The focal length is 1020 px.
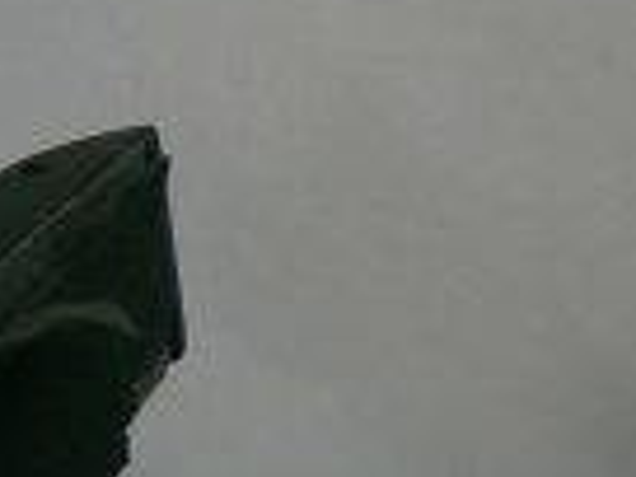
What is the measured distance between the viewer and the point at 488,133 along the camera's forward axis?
181mm

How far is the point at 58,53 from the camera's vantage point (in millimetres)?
205

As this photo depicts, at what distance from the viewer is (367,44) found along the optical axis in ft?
0.633

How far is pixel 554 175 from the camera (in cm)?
17.5

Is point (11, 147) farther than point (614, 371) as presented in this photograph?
Yes

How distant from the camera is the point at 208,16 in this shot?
0.202m

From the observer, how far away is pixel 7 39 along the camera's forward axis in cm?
20.8

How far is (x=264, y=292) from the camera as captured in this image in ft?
0.582

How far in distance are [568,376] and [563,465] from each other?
0.54 inches

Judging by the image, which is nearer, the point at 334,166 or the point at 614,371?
the point at 614,371

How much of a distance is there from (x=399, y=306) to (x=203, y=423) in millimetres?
35

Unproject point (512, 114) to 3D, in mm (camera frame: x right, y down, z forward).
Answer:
(35, -22, 181)

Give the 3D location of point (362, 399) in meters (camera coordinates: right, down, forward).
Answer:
(0.008, 0.025, 0.167)

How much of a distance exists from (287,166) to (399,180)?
20 millimetres

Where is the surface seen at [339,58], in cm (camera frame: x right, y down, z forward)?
(0.4, -3.4, 19.3)

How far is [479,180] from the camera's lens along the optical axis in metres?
0.177

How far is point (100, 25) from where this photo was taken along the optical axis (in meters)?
0.206

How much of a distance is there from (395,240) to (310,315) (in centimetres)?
1.8

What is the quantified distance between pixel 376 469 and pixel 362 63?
74 millimetres

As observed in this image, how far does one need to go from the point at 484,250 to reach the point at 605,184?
0.024 meters
